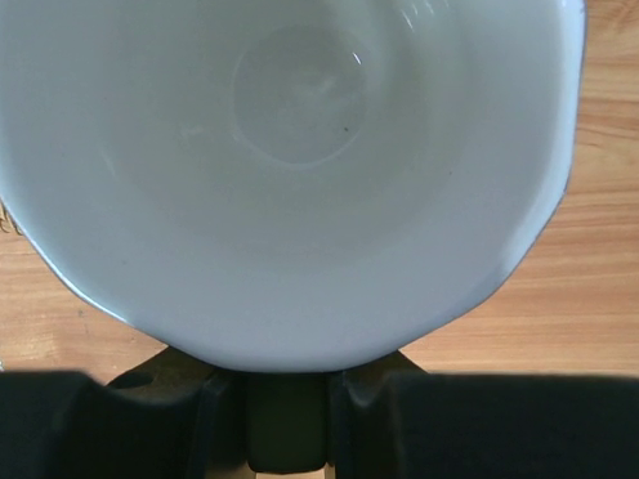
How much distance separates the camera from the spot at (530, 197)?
Roughly 0.073 meters.
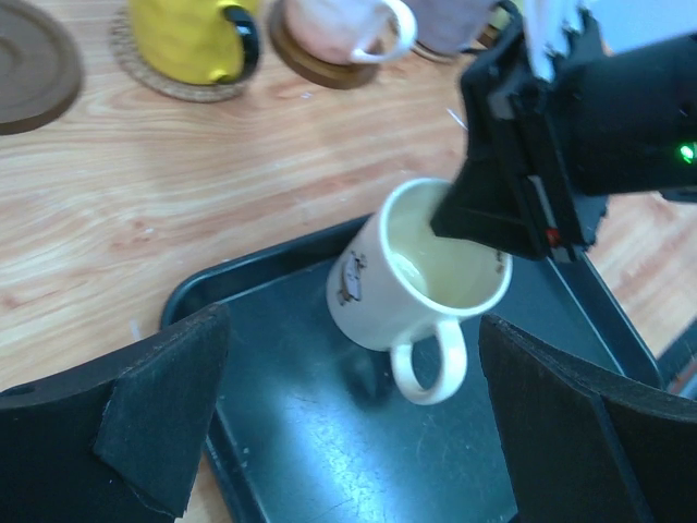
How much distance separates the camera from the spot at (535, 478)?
Roughly 0.101 meters.
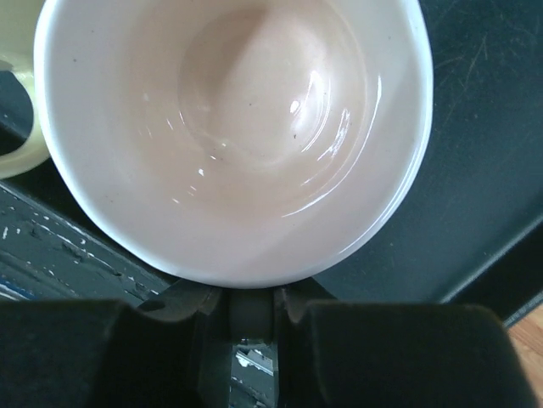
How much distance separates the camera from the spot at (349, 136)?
Roughly 0.117 meters.
